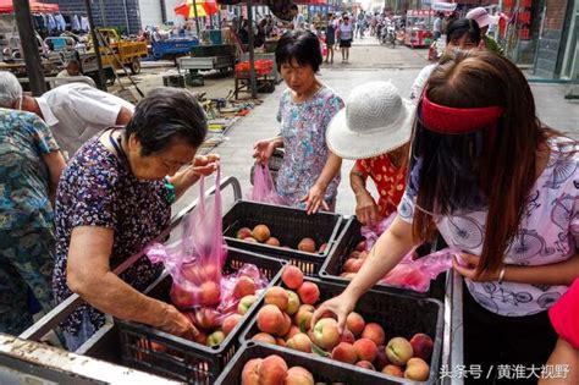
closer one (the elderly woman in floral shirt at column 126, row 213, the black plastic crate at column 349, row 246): the elderly woman in floral shirt
